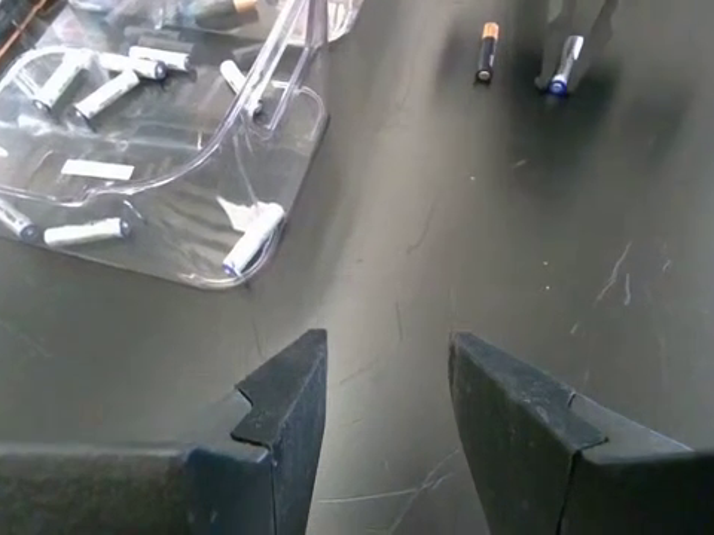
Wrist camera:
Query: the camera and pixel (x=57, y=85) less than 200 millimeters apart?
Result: no
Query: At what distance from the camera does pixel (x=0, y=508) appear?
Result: 3.5 centimeters
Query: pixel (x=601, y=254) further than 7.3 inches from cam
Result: yes
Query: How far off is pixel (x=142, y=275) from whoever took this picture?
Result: 26.0 centimeters
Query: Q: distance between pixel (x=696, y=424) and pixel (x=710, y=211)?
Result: 11.5 centimeters
